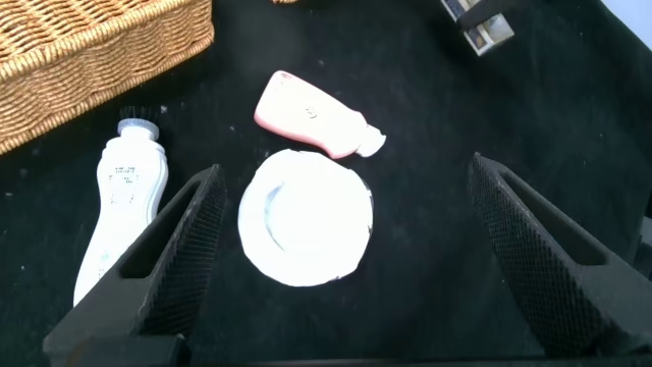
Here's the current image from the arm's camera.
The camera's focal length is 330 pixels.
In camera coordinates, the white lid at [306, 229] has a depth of 24.1 centimeters.
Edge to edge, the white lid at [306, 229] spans 9.8 centimeters.
